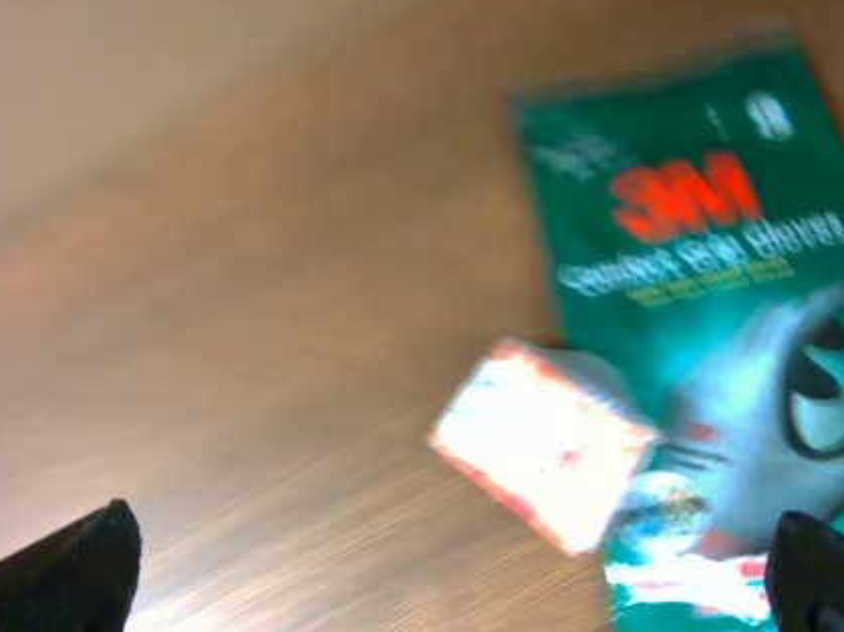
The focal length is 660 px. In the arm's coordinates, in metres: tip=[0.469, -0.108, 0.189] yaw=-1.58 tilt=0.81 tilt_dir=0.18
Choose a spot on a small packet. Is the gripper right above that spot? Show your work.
Small packet: at (542, 433)
Going straight down, the gripper lands at: (545, 547)
Gap right in the image ≈ 0.003 m
Gap up in the image ≈ 0.044 m
Image right, in the arm's axes = (cos(yaw), sin(yaw)) = (cos(-1.58), sin(-1.58)) = (-0.009, -1.000)
Image up, in the arm's axes = (-sin(yaw), cos(yaw)) = (1.000, -0.009)
Move = gap right × image right + gap up × image up = 0.003 × (-0.009, -1.000) + 0.044 × (1.000, -0.009) = (0.044, -0.003) m
Target = tip + move = (0.469, -0.108) + (0.044, -0.003) = (0.513, -0.111) m
Distance to move = √(0.044² + (-0.003)²) = 0.044 m
Lined up (within 0.02 m)? 0.044 ≥ 0.02, so no
